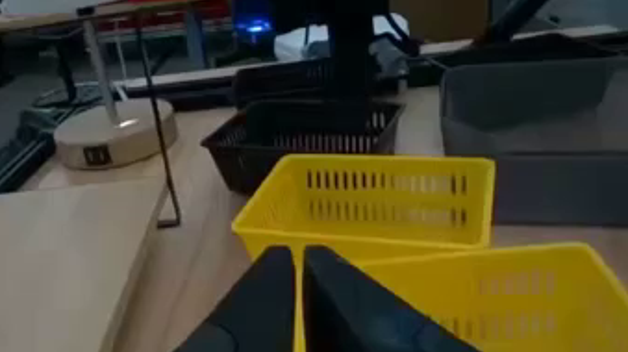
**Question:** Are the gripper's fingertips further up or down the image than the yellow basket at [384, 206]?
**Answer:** Down

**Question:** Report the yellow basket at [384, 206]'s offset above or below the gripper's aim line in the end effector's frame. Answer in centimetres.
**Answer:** Down 12.2 centimeters

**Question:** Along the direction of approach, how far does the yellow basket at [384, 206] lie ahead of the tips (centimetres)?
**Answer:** ~32.0 centimeters

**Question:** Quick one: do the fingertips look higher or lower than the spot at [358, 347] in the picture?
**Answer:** Higher

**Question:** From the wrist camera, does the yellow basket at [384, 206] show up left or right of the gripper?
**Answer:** Right

